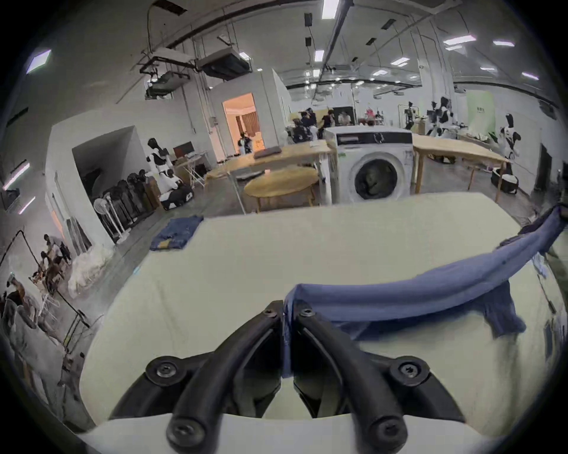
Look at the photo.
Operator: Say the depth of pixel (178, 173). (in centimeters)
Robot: Approximately 359 cm
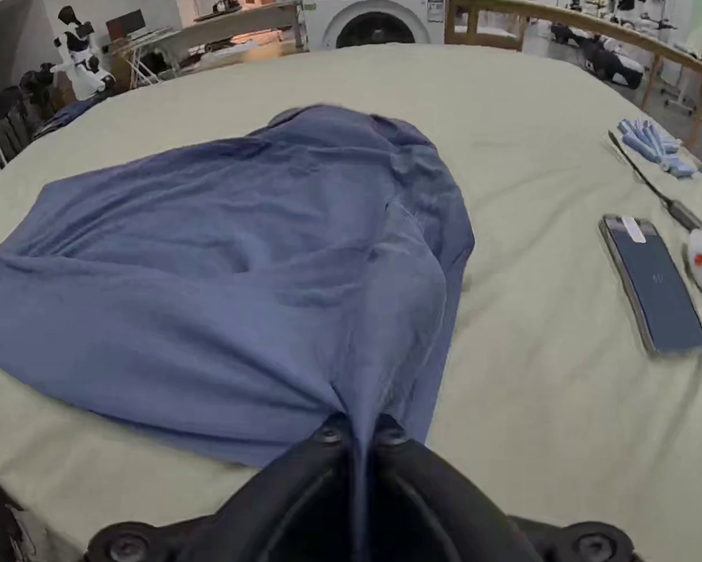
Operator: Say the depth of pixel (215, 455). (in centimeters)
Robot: Approximately 13 cm
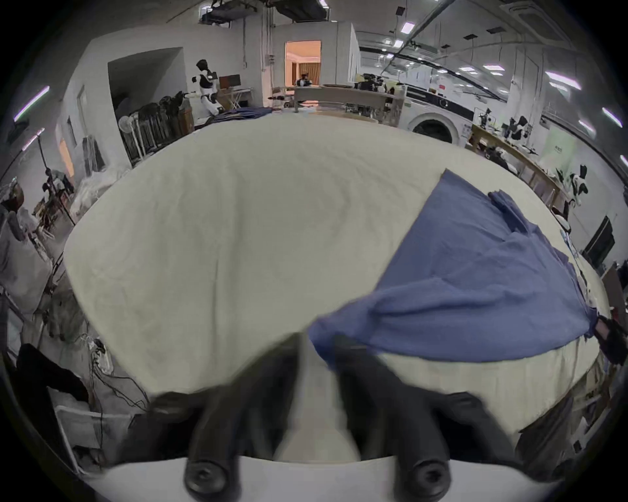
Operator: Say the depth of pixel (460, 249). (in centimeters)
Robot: Approximately 20 cm
